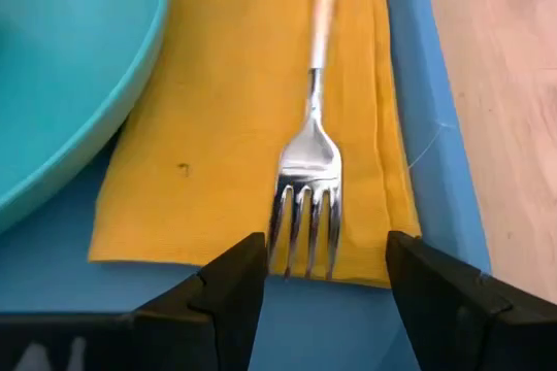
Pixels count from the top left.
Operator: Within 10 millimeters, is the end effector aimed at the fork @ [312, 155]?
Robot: No.
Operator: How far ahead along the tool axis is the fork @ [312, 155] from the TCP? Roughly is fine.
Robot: Roughly 3 centimeters.
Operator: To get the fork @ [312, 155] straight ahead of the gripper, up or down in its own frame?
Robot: Up.
